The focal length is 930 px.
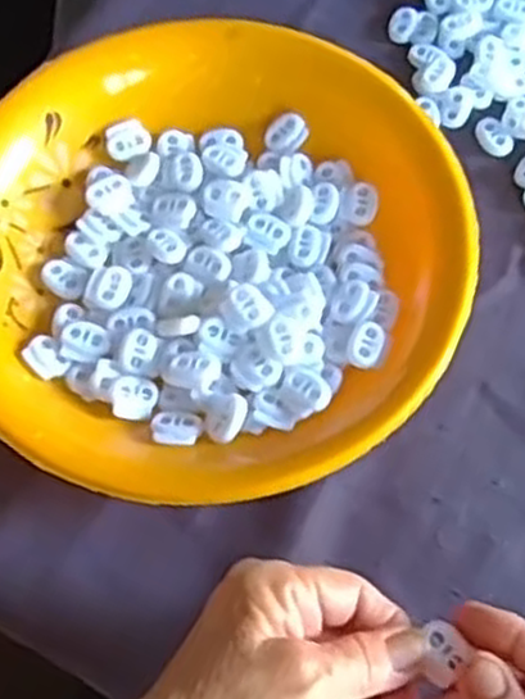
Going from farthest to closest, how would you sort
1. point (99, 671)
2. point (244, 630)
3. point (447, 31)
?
point (447, 31), point (99, 671), point (244, 630)

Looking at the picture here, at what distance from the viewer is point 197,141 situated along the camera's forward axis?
474 millimetres

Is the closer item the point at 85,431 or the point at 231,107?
the point at 85,431

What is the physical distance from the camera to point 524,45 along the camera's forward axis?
500 mm

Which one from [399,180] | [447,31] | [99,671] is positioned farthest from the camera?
[447,31]

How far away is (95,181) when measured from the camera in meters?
0.462

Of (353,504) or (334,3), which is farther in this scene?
(334,3)

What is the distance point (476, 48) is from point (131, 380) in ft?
0.869

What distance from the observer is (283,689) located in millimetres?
296

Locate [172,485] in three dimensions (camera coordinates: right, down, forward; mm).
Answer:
(-37, 56, 388)

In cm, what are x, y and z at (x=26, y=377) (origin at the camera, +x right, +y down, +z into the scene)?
(-10.4, 1.2, 41.4)

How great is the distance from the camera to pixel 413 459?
1.367ft

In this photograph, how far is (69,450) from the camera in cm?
39.3

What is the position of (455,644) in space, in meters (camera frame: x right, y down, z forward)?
(0.070, 0.106, 0.334)

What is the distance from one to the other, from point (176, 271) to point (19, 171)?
0.305ft

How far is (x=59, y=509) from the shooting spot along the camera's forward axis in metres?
0.407

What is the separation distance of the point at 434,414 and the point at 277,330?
8.3cm

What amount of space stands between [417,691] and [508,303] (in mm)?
192

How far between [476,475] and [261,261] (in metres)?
0.141

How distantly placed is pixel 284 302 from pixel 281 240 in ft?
0.126

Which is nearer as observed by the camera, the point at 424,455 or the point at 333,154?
the point at 424,455

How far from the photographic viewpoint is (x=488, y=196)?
18.46 inches

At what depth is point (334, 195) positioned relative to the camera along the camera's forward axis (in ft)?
1.489
